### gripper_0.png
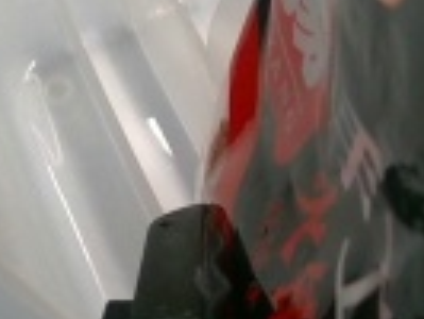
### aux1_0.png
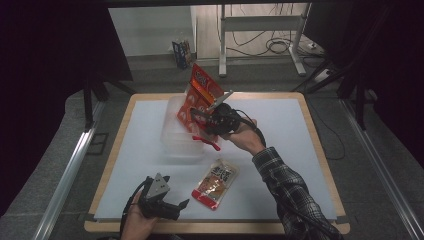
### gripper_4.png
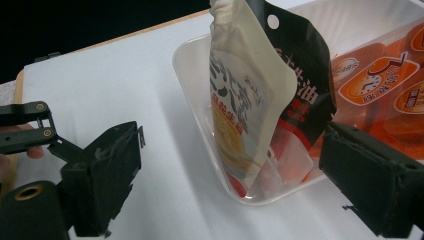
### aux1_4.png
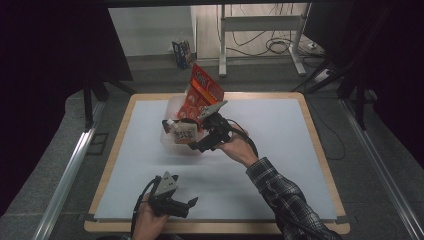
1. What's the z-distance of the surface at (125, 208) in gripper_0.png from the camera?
0.237 m
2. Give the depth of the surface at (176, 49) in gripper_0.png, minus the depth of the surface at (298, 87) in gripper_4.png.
0.151 m
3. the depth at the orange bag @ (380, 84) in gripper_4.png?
0.174 m
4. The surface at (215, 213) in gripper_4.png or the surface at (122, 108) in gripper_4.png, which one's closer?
the surface at (215, 213) in gripper_4.png
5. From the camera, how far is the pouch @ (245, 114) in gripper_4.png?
0.116 m
